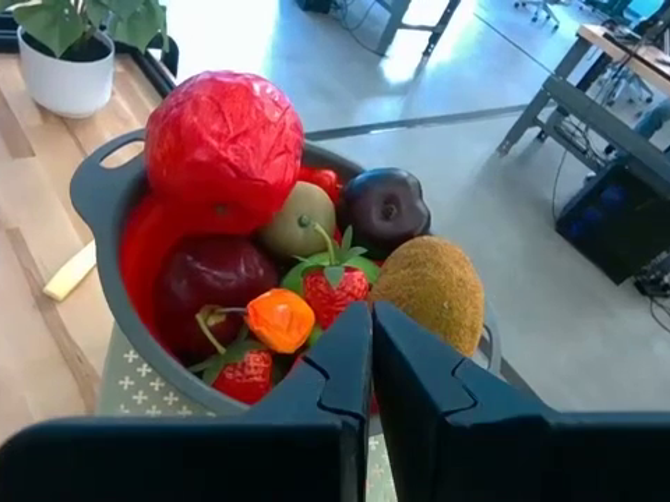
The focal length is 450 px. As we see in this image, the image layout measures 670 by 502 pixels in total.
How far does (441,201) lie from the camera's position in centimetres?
236.3

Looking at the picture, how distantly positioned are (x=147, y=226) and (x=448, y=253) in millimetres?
155

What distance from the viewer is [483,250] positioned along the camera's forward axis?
221.2cm

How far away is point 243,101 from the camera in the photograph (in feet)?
0.681

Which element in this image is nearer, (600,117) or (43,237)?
(43,237)

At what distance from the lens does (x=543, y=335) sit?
1.957 metres

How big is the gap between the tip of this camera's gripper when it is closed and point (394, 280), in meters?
0.109

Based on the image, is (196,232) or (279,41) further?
(279,41)

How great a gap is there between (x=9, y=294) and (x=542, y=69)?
5.120 m

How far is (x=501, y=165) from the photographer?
2.870 meters

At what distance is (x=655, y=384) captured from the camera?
1998 mm

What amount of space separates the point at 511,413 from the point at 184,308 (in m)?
0.194

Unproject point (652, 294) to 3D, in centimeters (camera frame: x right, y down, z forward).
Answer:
(172.7, 24.0, 244.9)

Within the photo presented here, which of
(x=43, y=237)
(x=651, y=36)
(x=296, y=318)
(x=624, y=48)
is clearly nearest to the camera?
(x=296, y=318)

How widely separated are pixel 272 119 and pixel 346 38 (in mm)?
3498

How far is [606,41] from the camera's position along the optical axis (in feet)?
7.554

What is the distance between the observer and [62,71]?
1.628 ft

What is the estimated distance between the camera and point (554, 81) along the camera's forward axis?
2604 millimetres

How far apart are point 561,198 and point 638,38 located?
3.158 feet

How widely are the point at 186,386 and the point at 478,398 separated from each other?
140 millimetres

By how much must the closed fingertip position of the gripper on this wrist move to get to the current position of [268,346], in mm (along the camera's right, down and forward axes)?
(-42, 27, 105)

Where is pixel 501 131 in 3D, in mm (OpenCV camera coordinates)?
(1178, -843, 3199)

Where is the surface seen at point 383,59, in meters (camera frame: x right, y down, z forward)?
(0.354, -1.414, 3.337)

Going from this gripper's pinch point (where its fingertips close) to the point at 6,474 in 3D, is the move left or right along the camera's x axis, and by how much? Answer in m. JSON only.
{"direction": "left", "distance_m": 0.038}

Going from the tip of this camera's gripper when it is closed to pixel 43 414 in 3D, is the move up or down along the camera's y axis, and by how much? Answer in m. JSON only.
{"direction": "down", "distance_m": 0.106}

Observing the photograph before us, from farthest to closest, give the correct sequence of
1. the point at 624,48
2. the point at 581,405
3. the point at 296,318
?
the point at 624,48, the point at 581,405, the point at 296,318
